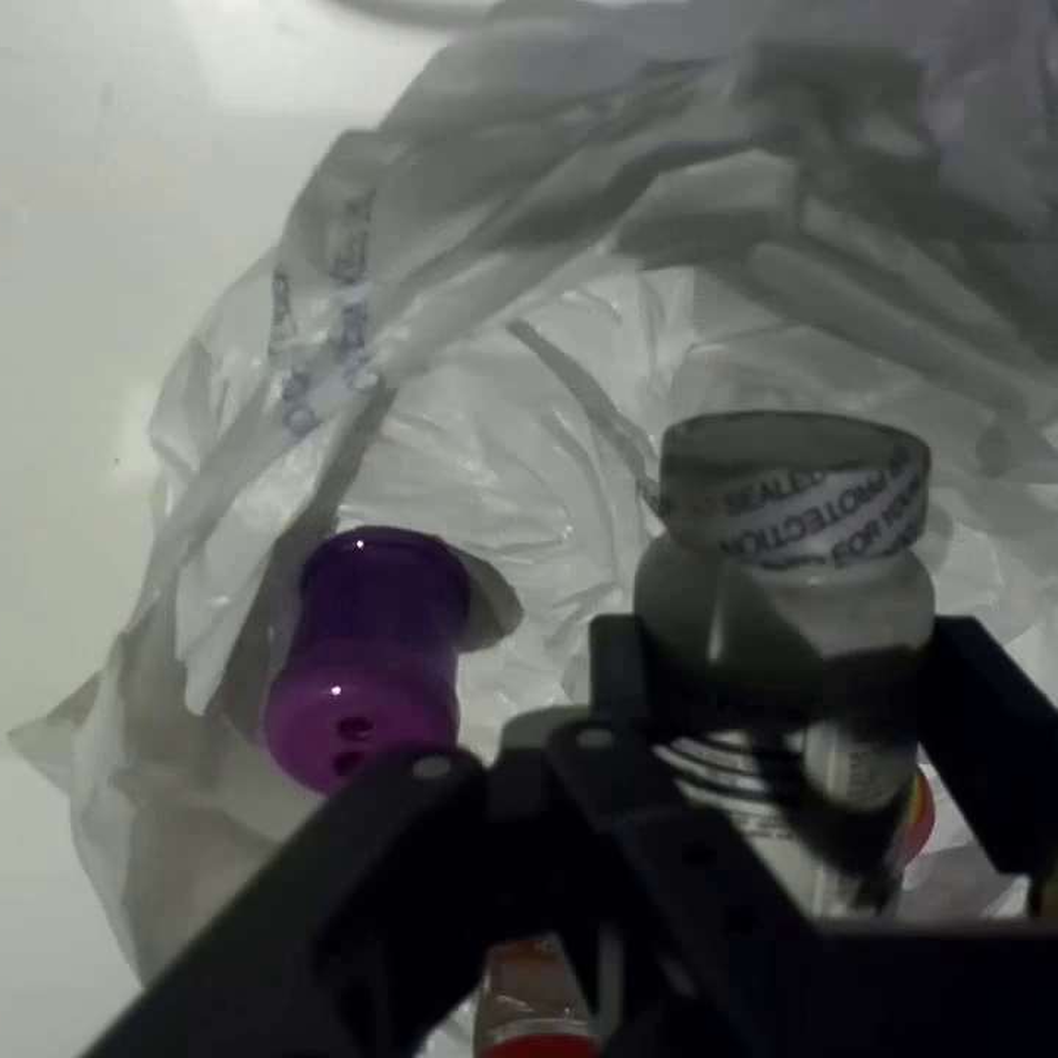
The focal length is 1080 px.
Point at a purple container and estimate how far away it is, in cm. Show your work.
Location: (362, 700)
Edges: (290, 653), (454, 670)
Size in pixels = sqrt((454 - 290)^2 + (670 - 653)^2) = 165 px
Physical size ≈ 3.8 cm
Distance = focal length * physical size / size in pixels = 1080 * 3.8 / 165 = 24.9 cm
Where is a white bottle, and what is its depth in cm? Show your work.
Location: (781, 585)
Edges: (653, 645), (912, 676)
Size in pixels = sqrt((912 - 653)^2 + (676 - 645)^2) = 261 px
Physical size ≈ 3.6 cm
Distance = focal length * physical size / size in pixels = 1080 * 3.6 / 261 = 14.9 cm
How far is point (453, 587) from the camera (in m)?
0.280
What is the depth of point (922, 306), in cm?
20.1
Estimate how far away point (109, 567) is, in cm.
29.6
